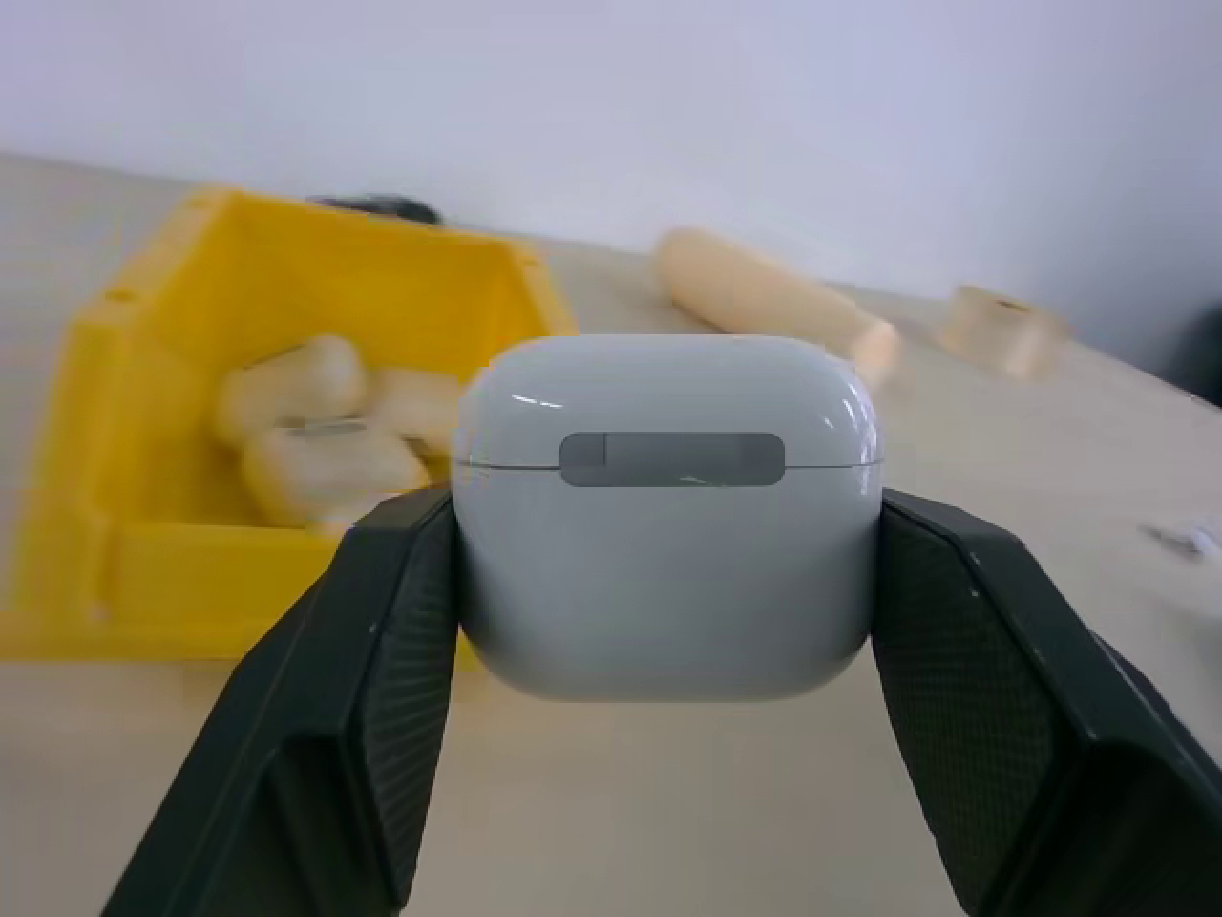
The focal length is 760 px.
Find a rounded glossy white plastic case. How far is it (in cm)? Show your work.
Location: (669, 495)
Endpoints: (459, 516), (877, 516)
Size in pixels = 877 - 459 = 418 px
Physical size ≈ 4.9 cm
Distance from the camera = focal length * physical size / size in pixels = 760 * 4.9 / 418 = 8.9 cm
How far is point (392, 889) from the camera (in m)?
0.067
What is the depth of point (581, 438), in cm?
8.6
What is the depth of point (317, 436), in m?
0.262
